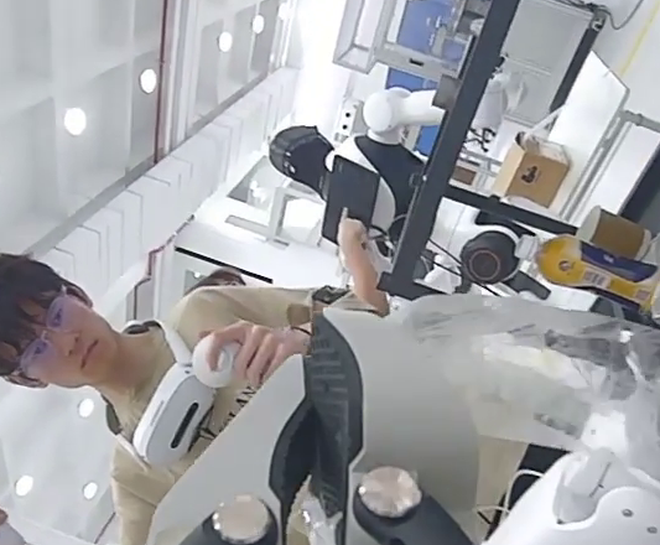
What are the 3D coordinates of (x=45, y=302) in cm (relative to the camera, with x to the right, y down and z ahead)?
(-42.9, 5.7, 89.3)

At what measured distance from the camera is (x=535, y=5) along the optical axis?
346.8 cm

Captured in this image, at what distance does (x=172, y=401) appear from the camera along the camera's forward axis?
83.2 cm

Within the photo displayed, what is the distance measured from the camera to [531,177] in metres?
1.71

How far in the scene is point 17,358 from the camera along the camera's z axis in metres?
0.88

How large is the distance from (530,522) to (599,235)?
0.50 meters

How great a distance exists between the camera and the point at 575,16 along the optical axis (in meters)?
3.42

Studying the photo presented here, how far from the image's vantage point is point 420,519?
0.266 ft

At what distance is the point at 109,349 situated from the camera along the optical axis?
93.3 centimetres

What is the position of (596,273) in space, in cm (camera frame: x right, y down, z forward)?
(30.6, 1.0, 69.0)

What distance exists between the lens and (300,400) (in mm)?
114

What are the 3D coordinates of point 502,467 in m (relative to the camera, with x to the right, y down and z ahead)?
(0.219, 0.262, 0.751)

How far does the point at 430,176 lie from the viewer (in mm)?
660
